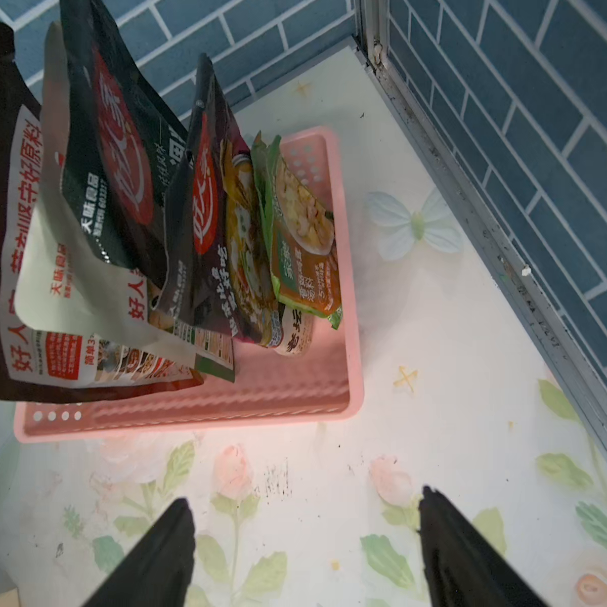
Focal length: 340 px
Prompt: lateral delta fingertips to the pink basket near (306, 388)
Measure in mm. No need to be exact.
Response: Right 5 mm

